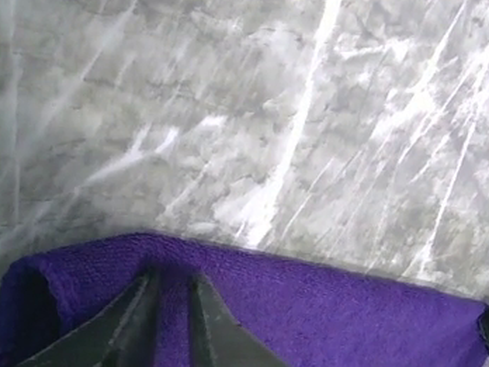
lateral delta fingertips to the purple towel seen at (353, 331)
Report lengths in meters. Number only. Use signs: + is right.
0.071

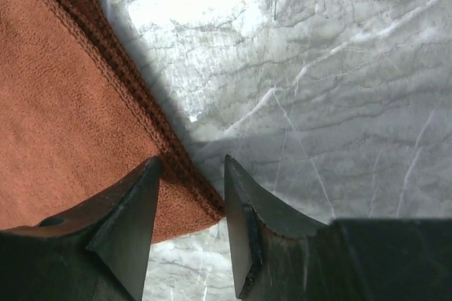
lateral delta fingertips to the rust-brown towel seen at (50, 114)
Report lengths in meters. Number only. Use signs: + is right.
-0.080

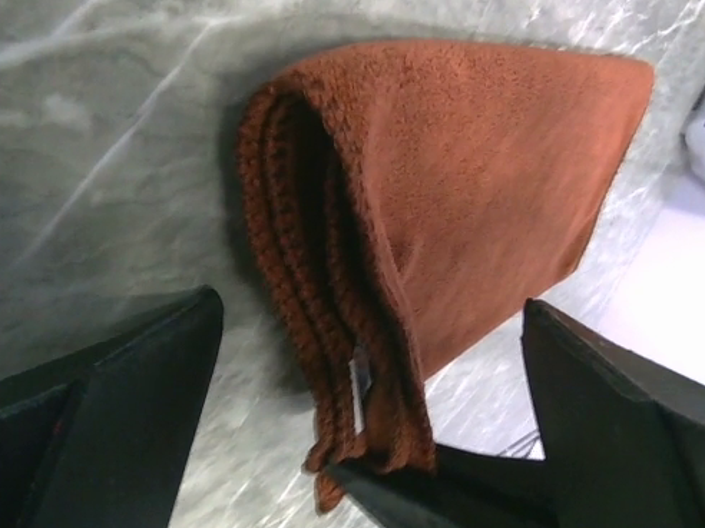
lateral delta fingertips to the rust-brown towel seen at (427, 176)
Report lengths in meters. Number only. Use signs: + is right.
0.018

